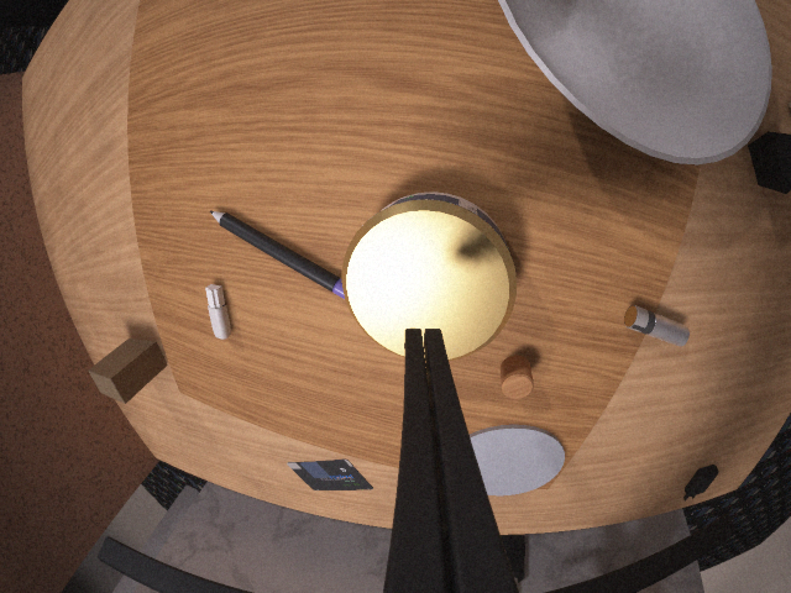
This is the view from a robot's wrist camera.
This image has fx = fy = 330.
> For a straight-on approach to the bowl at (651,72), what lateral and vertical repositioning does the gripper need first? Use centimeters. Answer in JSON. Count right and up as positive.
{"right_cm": 12.2, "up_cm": 11.8}
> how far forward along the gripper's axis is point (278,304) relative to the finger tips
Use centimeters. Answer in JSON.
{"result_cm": 9.4}
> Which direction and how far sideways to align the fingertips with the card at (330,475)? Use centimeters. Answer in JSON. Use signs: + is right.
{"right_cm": -7.8}
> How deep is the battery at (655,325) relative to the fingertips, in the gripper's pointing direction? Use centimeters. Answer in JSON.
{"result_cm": 3.1}
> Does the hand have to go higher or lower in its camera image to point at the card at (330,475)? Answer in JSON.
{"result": "down"}
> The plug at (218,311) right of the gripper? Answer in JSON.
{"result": false}
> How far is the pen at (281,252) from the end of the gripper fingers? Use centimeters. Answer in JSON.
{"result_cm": 11.5}
